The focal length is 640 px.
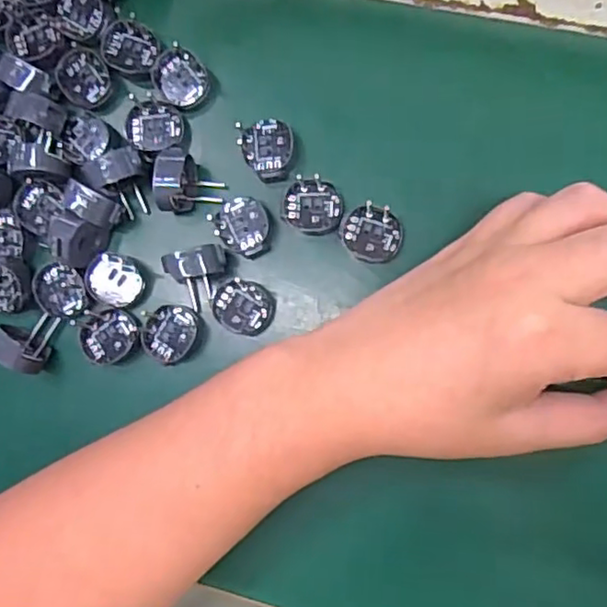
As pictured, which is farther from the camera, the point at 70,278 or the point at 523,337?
the point at 70,278

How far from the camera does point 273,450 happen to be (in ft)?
0.817

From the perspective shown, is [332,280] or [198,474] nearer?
[198,474]

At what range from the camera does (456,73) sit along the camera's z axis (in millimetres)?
303

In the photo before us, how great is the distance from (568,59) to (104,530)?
11.46 inches

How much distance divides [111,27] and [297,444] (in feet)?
0.729

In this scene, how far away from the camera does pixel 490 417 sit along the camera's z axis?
239 mm

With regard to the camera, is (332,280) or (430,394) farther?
(332,280)

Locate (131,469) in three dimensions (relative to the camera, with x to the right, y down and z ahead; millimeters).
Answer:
(-71, 68, 262)

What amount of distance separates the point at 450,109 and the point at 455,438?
0.157 metres

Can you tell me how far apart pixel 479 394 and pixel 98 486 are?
15.8 cm

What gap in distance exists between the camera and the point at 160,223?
32.1cm

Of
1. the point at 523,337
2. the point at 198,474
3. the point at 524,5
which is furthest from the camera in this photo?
the point at 524,5

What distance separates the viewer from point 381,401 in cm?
24.1

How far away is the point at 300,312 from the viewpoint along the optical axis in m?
0.313

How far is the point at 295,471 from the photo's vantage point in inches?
10.06

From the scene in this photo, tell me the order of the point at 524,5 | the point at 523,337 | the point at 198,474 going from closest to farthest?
the point at 523,337, the point at 198,474, the point at 524,5

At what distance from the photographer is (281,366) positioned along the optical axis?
0.260 m

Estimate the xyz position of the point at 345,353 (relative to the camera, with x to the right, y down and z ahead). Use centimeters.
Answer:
(1.7, 2.0, 25.3)

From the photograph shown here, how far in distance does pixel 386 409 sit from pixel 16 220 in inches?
8.25

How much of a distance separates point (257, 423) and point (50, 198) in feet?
0.535

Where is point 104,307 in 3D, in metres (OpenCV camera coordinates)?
(-0.098, 0.002, 0.316)

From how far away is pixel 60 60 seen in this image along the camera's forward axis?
1.045ft
